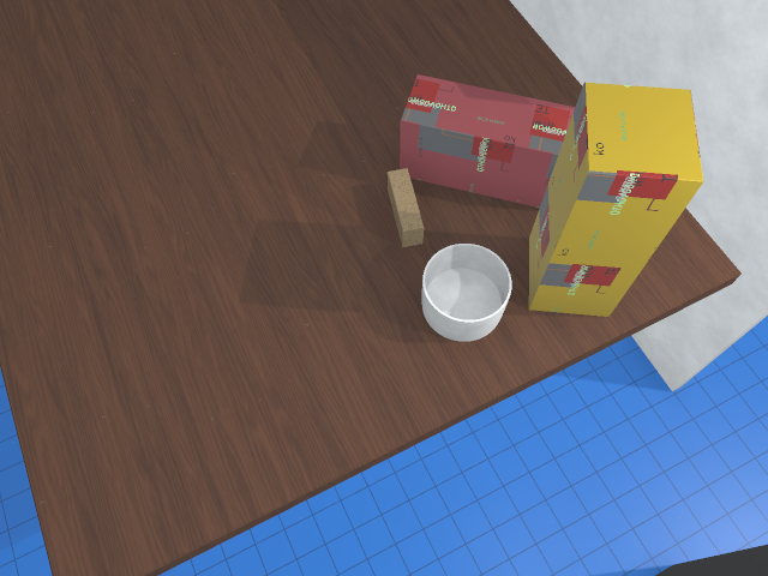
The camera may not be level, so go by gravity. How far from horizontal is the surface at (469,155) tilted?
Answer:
90 degrees.
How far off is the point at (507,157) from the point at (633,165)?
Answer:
22.2 centimeters.
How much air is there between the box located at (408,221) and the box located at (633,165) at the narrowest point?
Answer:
11.9 centimeters.
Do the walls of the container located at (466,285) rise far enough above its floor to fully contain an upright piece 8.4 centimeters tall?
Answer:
No.
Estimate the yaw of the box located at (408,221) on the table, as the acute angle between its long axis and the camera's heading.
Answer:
11 degrees.
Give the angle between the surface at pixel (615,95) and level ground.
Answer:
0 degrees.
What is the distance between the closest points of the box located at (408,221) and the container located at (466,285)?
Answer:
4.1 centimeters.
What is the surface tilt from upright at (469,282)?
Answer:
90 degrees.
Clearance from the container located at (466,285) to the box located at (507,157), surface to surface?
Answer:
10.0 centimeters.
